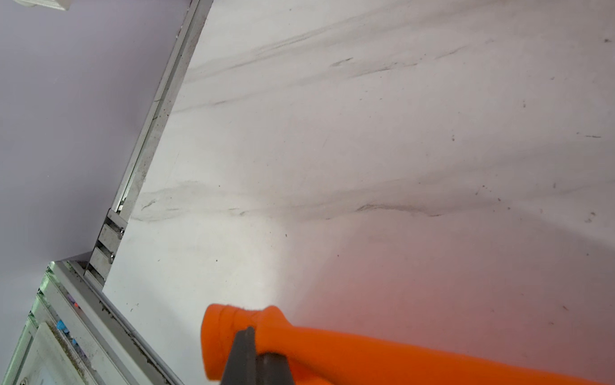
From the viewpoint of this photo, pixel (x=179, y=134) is 291mm away.
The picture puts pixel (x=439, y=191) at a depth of 203mm.
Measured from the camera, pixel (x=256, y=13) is 275mm away.
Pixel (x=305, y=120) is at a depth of 242mm.
